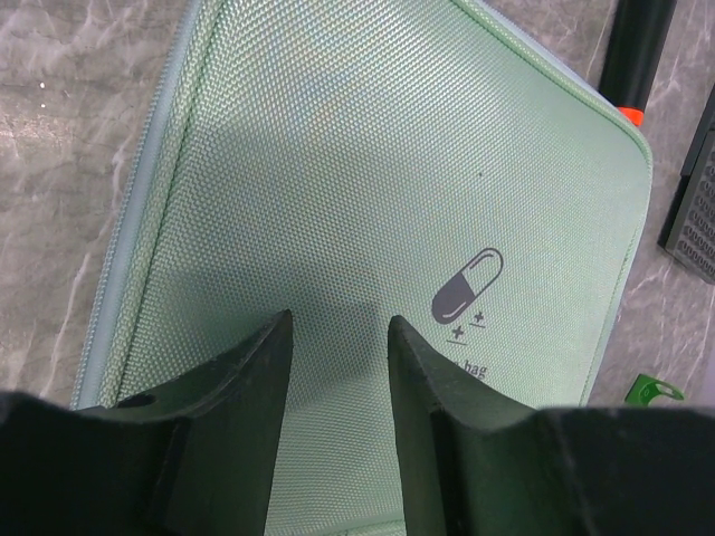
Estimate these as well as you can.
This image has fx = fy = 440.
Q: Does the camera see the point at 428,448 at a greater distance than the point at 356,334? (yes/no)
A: No
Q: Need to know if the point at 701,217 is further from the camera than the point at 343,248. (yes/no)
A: Yes
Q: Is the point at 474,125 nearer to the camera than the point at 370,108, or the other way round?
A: The point at 370,108
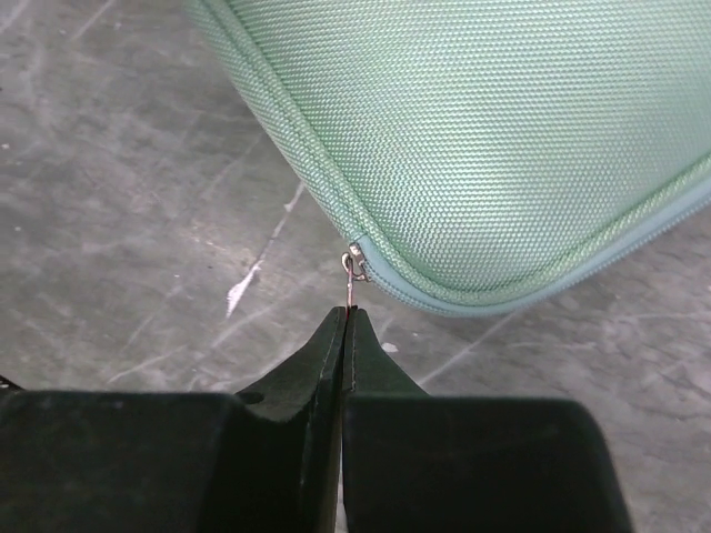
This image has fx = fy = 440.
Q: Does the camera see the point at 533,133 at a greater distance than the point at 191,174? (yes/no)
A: No
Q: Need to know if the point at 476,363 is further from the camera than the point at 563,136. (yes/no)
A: Yes
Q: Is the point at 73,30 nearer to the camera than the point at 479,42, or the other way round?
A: The point at 479,42
